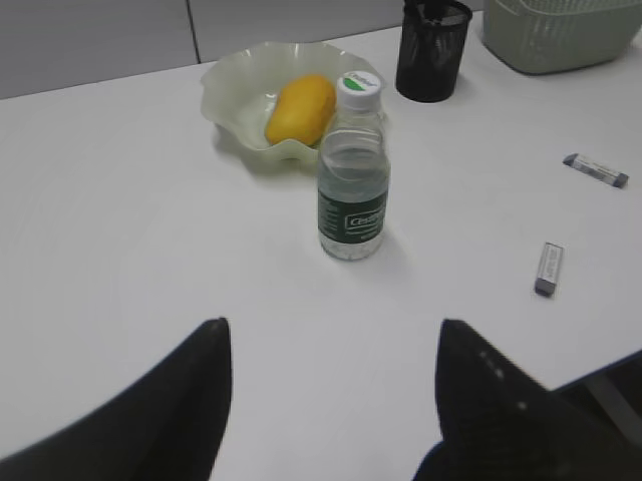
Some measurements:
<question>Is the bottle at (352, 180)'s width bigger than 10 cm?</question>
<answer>no</answer>
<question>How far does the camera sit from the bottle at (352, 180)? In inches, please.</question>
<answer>about 14.8 in</answer>
